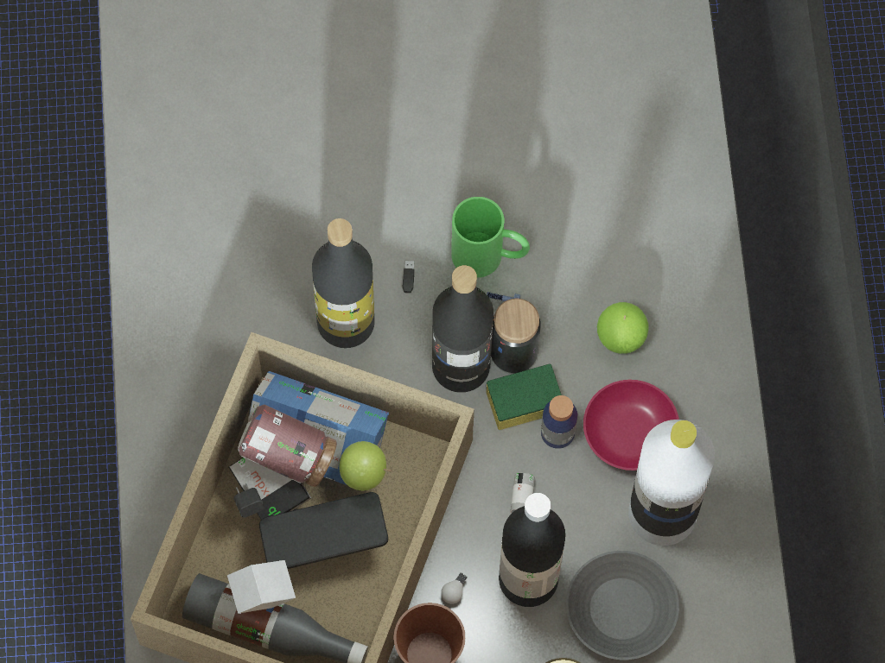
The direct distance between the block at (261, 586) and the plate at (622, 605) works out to 0.47 meters.
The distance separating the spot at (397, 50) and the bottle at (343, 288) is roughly 0.48 meters.
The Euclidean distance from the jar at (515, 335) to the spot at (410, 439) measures 0.20 meters.
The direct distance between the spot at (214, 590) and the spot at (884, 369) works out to 1.36 meters.
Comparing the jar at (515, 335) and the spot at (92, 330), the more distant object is the spot at (92, 330).
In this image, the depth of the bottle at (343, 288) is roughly 3.48 meters.
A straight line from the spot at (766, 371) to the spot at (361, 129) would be 0.82 meters long.
